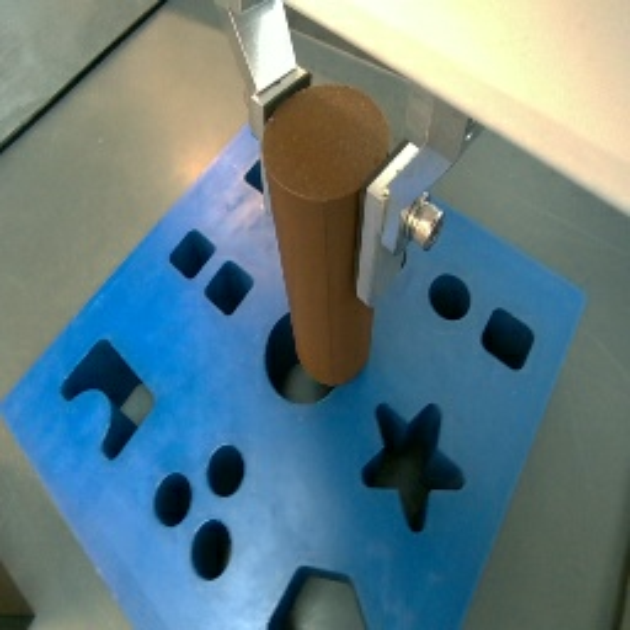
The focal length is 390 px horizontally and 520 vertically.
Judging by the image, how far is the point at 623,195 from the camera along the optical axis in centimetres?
6.1

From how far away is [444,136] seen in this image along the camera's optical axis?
9.8cm

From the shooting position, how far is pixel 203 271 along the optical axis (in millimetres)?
228

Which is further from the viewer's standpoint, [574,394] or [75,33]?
[75,33]

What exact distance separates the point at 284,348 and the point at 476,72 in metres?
0.17

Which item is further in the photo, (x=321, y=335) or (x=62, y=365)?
(x=62, y=365)

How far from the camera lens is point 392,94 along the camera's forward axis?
1.157 feet

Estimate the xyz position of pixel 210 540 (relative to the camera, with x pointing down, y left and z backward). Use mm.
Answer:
(82, 47, -186)

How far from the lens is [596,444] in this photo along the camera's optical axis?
221 mm

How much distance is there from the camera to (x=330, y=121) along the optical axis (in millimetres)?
119

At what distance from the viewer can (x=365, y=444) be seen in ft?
0.59

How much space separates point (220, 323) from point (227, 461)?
56 millimetres

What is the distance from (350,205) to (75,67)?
0.42 metres

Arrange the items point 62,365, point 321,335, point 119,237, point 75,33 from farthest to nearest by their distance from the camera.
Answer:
point 75,33
point 119,237
point 62,365
point 321,335

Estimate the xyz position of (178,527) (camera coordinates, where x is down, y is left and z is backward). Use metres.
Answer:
(0.073, 0.059, -0.173)

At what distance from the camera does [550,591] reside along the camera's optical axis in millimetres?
194

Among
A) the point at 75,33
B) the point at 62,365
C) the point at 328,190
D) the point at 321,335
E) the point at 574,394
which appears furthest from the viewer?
the point at 75,33

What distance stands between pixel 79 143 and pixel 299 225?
1.136ft

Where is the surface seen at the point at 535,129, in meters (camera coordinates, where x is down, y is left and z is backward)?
(-0.024, -0.039, -0.066)

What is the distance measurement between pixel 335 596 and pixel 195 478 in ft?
0.29

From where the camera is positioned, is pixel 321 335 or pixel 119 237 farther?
pixel 119 237

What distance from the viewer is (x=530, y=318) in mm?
200

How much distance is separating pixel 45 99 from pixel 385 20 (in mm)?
434
